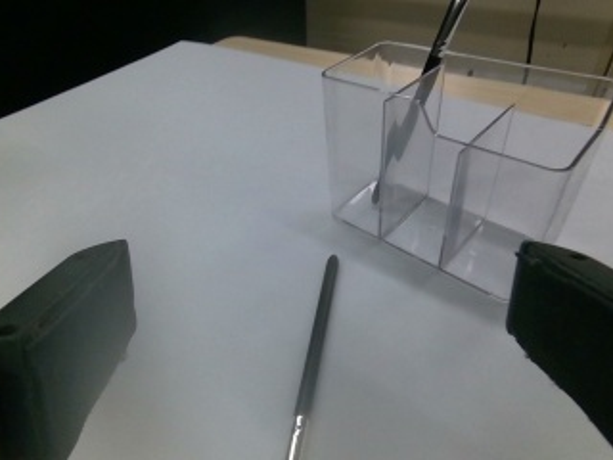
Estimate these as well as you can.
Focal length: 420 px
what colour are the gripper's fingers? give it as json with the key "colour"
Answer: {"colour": "black"}
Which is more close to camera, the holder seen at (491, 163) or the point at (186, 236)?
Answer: The holder seen at (491, 163)
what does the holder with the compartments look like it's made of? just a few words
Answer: clear plastic
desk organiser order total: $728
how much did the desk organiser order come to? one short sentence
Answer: the order came to $728.
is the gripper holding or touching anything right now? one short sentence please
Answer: no, there's nothing between its fingers.
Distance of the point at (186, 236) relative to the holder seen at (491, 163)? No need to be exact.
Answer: About 0.20 m
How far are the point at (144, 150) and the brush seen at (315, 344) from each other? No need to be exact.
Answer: About 0.27 m
